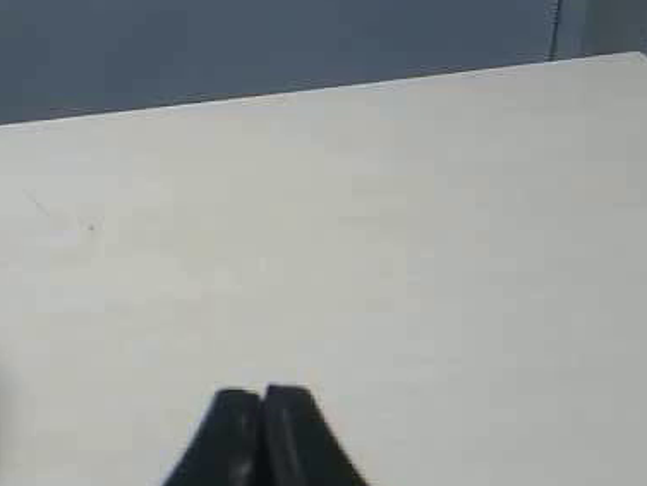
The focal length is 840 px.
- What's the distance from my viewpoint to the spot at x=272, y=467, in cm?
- About 9.4 cm.
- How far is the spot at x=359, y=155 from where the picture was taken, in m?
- Roughly 0.584 m.
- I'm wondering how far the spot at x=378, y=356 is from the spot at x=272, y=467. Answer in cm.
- Straight line: 32.4 cm.
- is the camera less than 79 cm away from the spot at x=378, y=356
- yes
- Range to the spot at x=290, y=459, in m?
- Its depth is about 0.095 m.
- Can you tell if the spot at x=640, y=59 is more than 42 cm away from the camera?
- yes
